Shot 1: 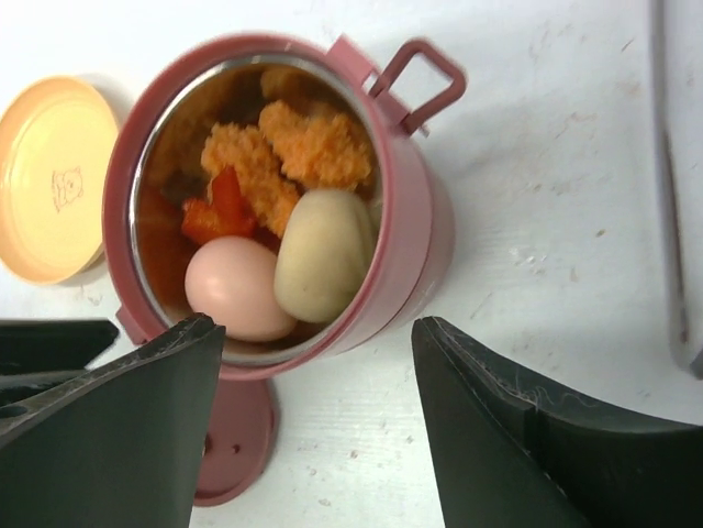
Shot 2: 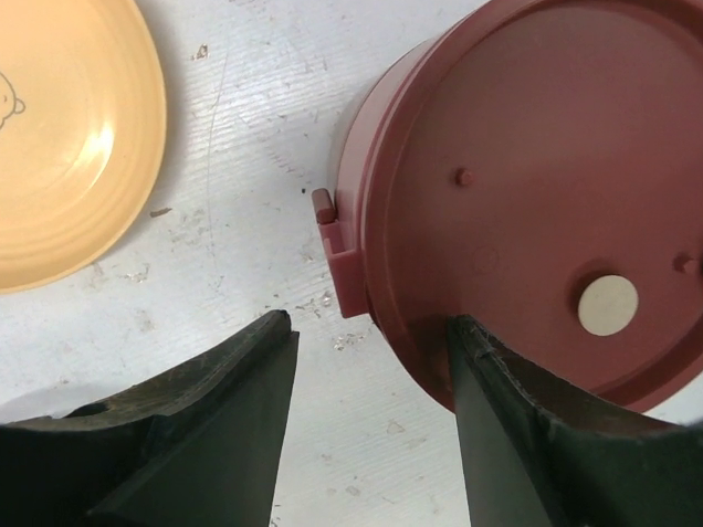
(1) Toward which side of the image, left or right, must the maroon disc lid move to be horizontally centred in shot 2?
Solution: left
